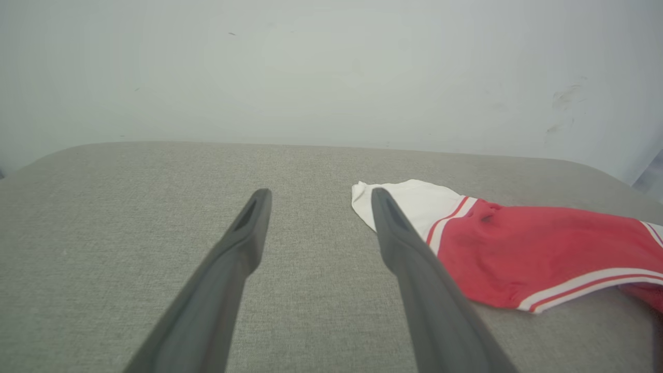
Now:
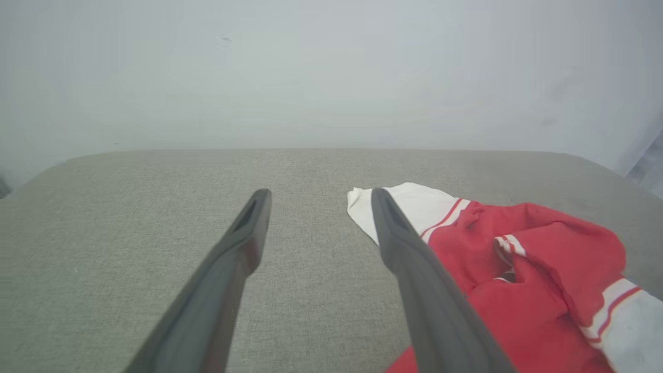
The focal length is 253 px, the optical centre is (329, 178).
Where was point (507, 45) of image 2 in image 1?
[514, 50]
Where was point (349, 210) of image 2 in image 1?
[353, 204]
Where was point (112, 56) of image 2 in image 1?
[118, 47]
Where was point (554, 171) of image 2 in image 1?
[561, 175]
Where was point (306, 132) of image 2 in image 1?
[309, 131]
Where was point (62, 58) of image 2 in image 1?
[68, 47]
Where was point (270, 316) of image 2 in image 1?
[267, 306]
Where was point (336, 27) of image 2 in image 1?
[343, 26]
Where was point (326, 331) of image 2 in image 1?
[327, 325]
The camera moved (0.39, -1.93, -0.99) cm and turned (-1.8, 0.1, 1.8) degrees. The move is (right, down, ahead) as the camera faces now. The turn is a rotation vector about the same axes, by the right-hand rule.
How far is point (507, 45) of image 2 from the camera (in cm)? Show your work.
Same point in image 1: (514, 50)
Lens distortion: too large to triangulate
Depth by eye ≈ 57.1 cm
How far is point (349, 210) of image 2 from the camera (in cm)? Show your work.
Same point in image 1: (353, 204)
Lens distortion: small
With the camera's turn undone = (353, 204) rotated by (1.8, -0.1, -1.8) degrees = (353, 195)
Shift in y = 195 − 210 = -15 px
Pixels from centre = 195 − 178 = 17 px
Depth = (focal length × move down − pixels from centre × move ahead) ÷ shift = (253 × (-1.93) − 17 × (-0.99)) ÷ (-15) = (-488.29 − (-16.83)) ÷ (-15) = -471.46 ÷ (-15) = 31.4 cm
